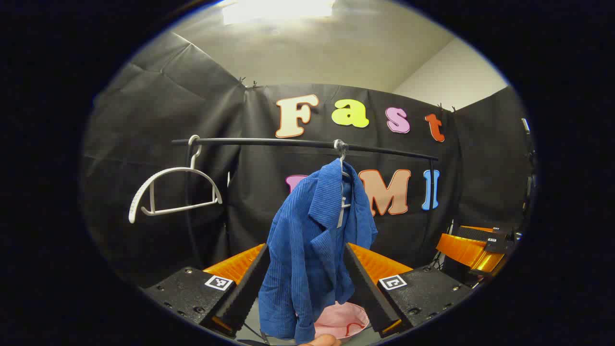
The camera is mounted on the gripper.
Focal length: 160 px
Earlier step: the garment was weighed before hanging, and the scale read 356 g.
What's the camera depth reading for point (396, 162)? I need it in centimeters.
75.1cm

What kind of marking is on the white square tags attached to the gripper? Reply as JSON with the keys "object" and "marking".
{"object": "square tags on the gripper", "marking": "black-and-white marker pattern"}

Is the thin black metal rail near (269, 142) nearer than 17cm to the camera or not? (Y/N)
N

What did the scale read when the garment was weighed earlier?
356 g

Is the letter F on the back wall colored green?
No, the letter F is not green.

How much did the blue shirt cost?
Can't tell from the photo.

